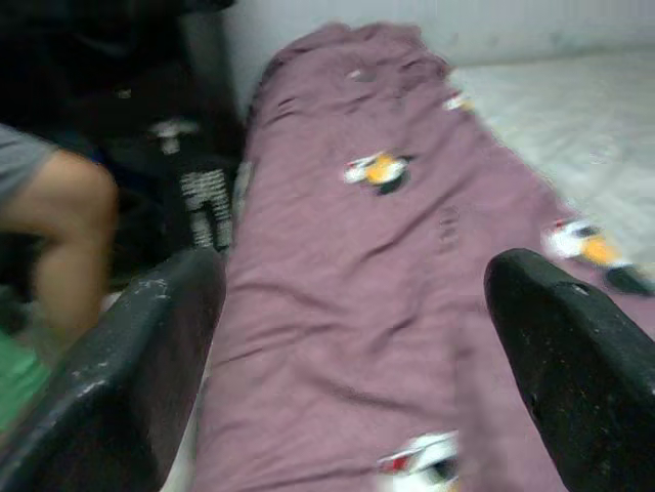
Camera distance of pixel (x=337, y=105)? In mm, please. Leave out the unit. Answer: 895
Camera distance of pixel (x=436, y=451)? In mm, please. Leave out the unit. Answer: 283
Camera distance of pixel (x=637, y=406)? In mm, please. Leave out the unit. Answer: 55
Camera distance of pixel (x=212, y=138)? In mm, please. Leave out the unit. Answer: 988
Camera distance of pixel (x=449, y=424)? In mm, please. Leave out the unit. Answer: 296
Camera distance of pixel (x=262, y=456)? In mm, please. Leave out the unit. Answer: 300
